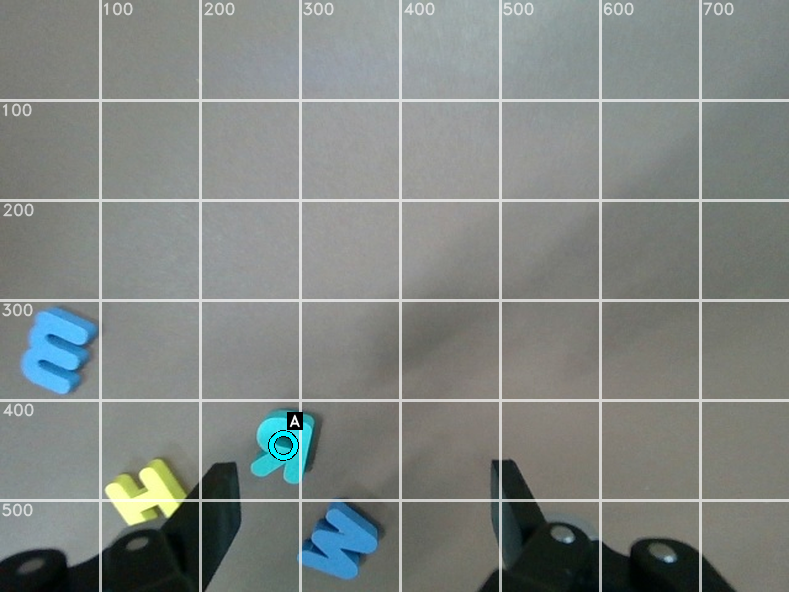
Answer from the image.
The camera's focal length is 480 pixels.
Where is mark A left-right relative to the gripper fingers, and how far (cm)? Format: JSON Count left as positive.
{"left_cm": 4.3}
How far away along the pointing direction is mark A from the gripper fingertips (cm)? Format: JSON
{"estimate_cm": 6.4}
